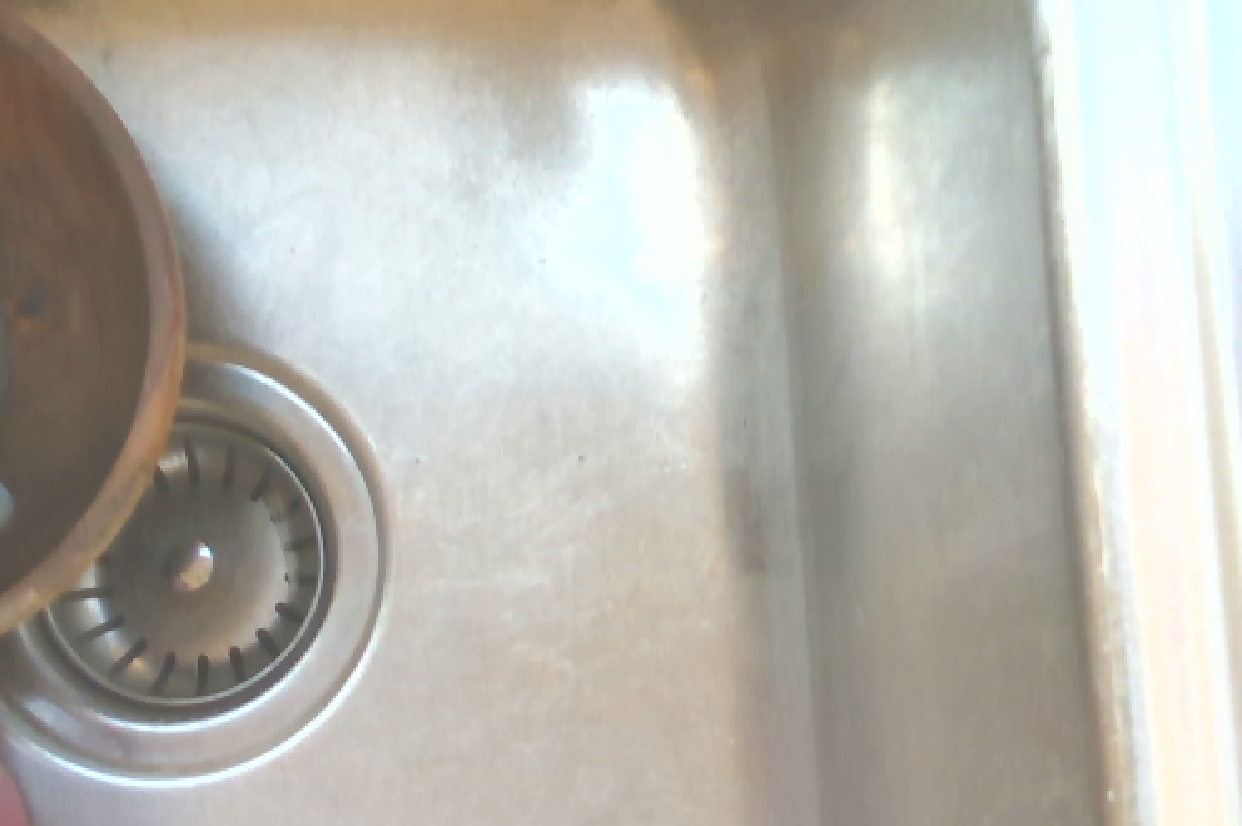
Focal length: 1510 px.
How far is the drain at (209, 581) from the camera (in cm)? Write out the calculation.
Physical span ≈ 7.6 cm
Edges: (128, 697), (289, 468)
Apparent span = sqrt((289 - 128)^2 + (697 - 468)^2) = 280 px
Distance = focal length * physical span / apparent span = 1510 * 7.6 / 280 = 41.0 cm
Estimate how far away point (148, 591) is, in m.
0.416
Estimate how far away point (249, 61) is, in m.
0.424
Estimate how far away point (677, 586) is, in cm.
41.6
